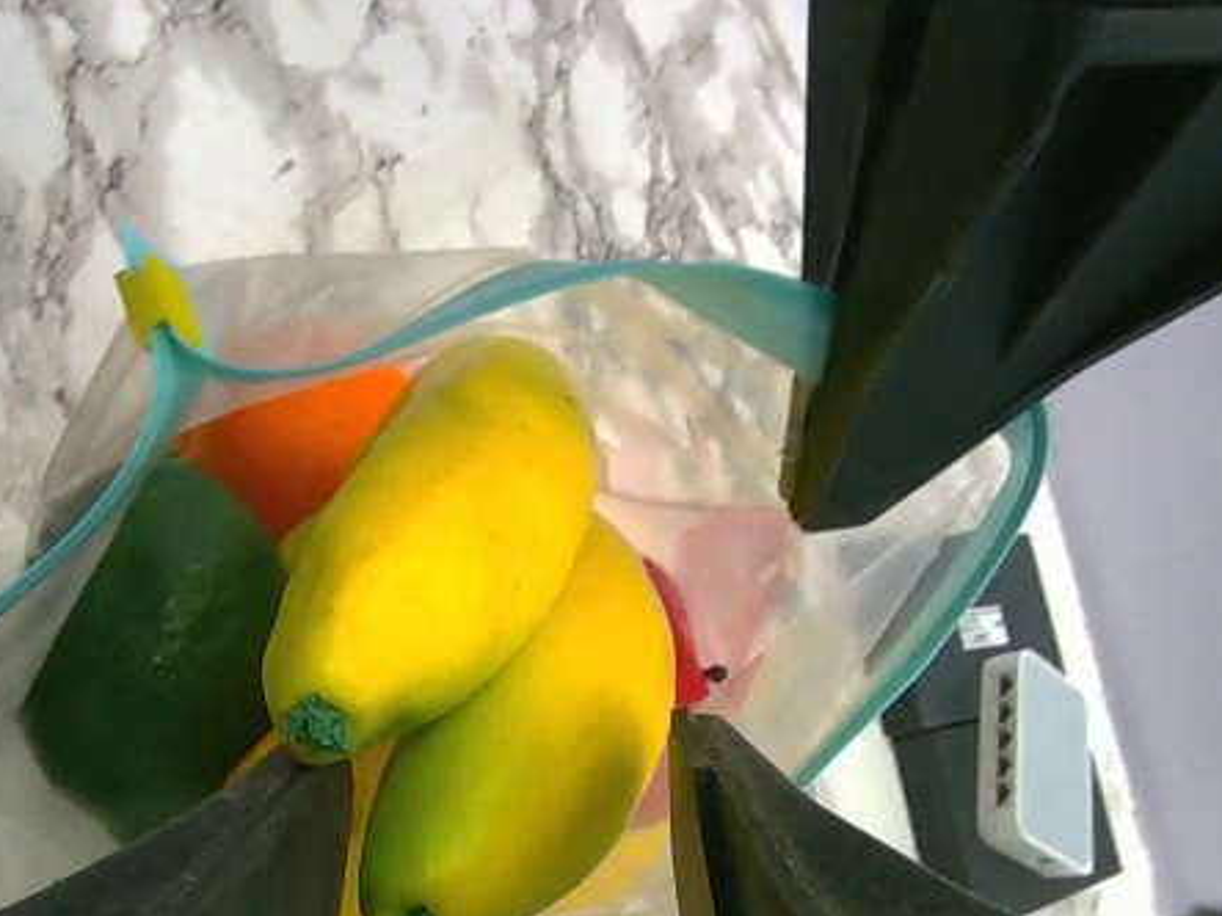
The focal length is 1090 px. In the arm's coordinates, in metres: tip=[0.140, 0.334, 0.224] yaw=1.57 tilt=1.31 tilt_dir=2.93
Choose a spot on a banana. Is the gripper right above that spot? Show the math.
Banana: pixel (514, 790)
Going straight down, the gripper lands at: (520, 739)
Offset right in the image ≈ -0.005 m
Offset up in the image ≈ -0.009 m
Image right, in the arm's axes = (cos(yaw), sin(yaw)) = (cos(1.57), sin(1.57)) = (0.001, 1.000)
Image up, in the arm's axes = (-sin(yaw), cos(yaw)) = (-1.000, 0.001)
Move = offset right × image right + offset up × image up = -0.005 × (0.001, 1.000) + (-0.009) × (-1.000, 0.001) = (0.009, -0.005) m
Target = tip + move = (0.140, 0.334) + (0.009, -0.005) = (0.149, 0.329) m
Distance to move = √(0.009² + (-0.005)²) = 0.010 m
Lined up (within 0.02 m)? 0.010 < 0.02, so yes
